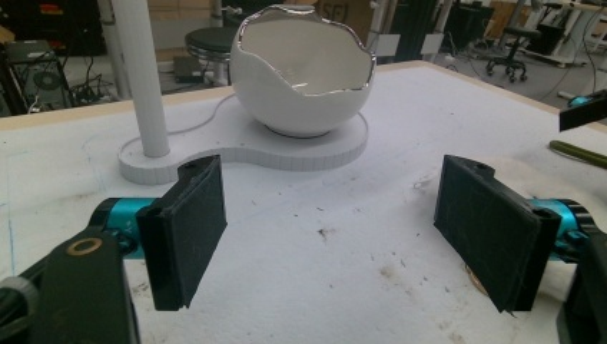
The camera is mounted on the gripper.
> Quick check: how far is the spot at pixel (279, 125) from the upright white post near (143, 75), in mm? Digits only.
115
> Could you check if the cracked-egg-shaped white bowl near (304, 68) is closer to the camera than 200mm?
No.
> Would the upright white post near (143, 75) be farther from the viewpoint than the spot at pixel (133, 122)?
No.
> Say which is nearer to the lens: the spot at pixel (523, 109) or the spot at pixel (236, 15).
spot at pixel (523, 109)
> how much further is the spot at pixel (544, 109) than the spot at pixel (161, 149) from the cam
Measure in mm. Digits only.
258
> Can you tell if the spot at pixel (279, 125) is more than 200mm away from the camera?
Yes.
